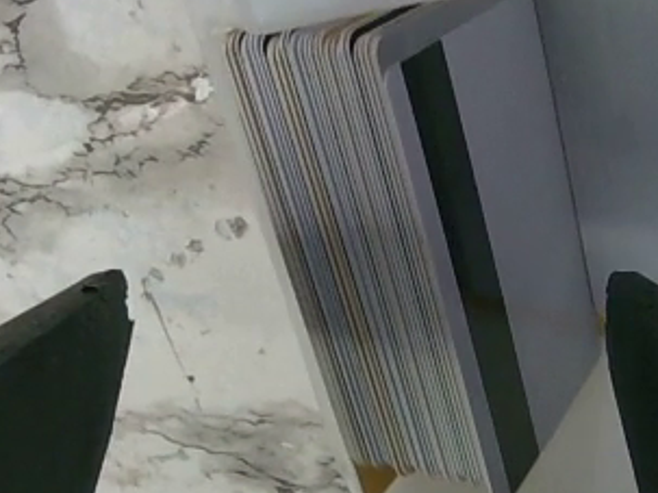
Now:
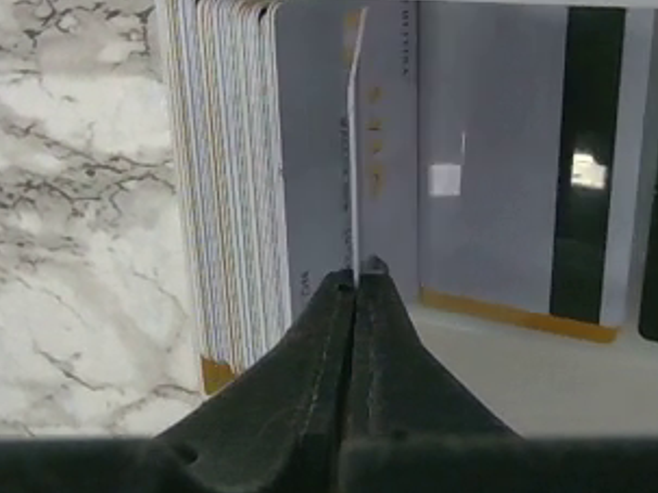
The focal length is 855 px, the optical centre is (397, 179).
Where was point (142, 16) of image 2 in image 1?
[12, 25]
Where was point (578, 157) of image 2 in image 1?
moved
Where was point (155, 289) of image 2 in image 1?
hidden
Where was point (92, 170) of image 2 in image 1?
out of view
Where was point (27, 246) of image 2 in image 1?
out of view
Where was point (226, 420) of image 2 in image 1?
on the gripper
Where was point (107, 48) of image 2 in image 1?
out of view
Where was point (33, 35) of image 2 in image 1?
out of view
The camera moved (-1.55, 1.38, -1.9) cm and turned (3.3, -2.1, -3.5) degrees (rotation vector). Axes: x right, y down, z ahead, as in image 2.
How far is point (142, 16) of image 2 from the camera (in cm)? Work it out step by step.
Same point in image 1: (12, 25)
Lens distortion: small
With the camera's turn undone = (12, 25) rotated by (-3.3, 2.1, 3.5) degrees = (61, 56)
Parallax in x = 61 - 142 = -81 px
Pixels from centre = 61 - 397 = -336 px
Depth = (focal length * move right - pixels from centre * move ahead) / parallax = (855 * (-1.55) - (-336) * (-1.9)) / (-81) = (-1325.25 - 638.4) / (-81) = -1963.65 / (-81) = 24.2 cm
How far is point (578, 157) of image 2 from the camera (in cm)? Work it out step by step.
Same point in image 1: it moved, so can't triangulate
Estimated depth ~ 20.7 cm
